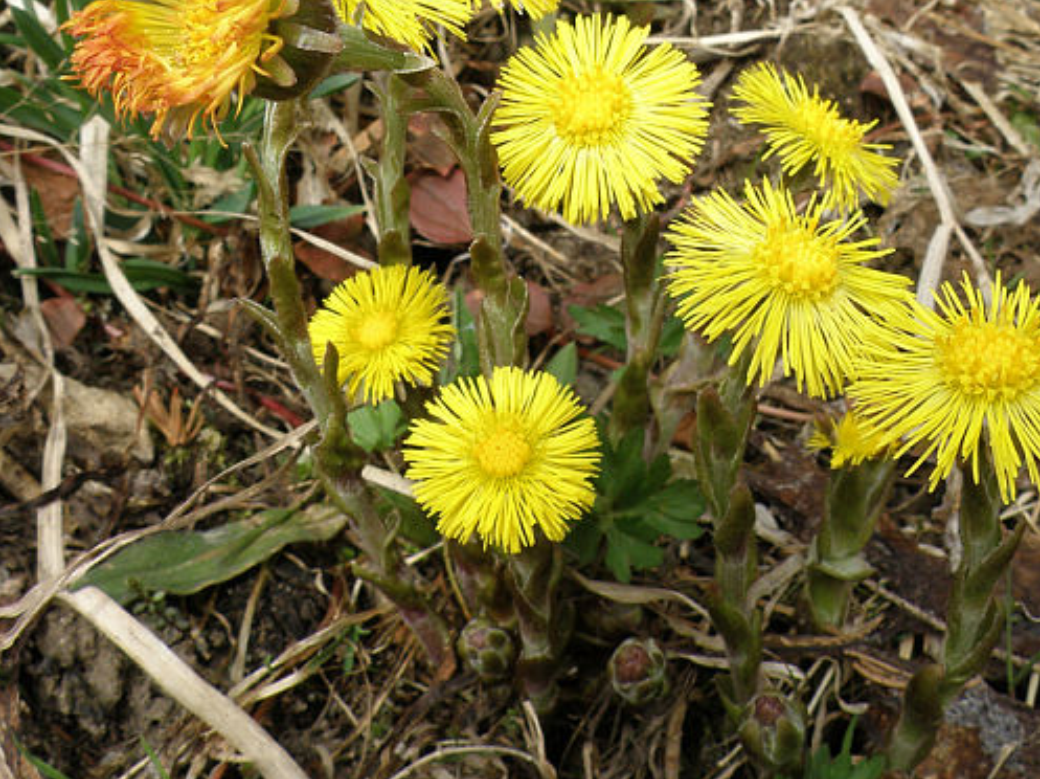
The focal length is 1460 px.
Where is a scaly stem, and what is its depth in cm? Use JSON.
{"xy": [505, 352], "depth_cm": 17.1}
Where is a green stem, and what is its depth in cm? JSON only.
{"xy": [325, 384], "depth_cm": 16.3}
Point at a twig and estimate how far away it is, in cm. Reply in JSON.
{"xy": [928, 170], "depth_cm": 23.5}
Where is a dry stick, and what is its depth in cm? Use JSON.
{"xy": [118, 277], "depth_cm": 22.4}
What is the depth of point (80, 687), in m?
0.19
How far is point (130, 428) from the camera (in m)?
0.22
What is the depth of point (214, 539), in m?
0.20
